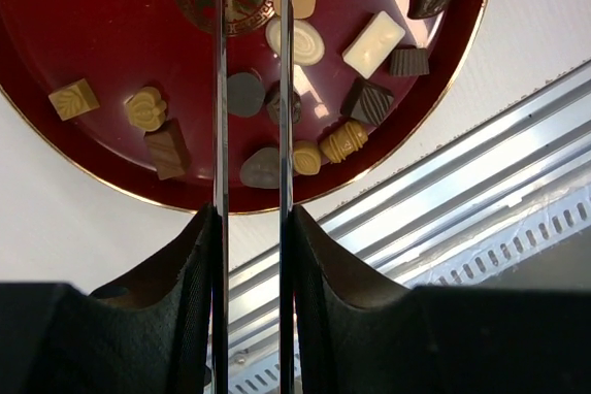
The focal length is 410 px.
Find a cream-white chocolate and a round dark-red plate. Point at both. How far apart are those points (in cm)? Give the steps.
Cream-white chocolate: at (379, 38), depth ≈ 24.4 cm
Round dark-red plate: at (67, 0), depth ≈ 24.4 cm
Offset across the image ≈ 19.0 cm
Depth offset = 24.4 - 24.4 = 0.0 cm
Straight-line distance = sqrt(offset across the image^2 + depth offset^2) = sqrt(19.0^2 + 0.0^2) = 19.0 cm
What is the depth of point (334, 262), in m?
0.093
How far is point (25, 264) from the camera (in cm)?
31.6
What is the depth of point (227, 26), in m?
0.252
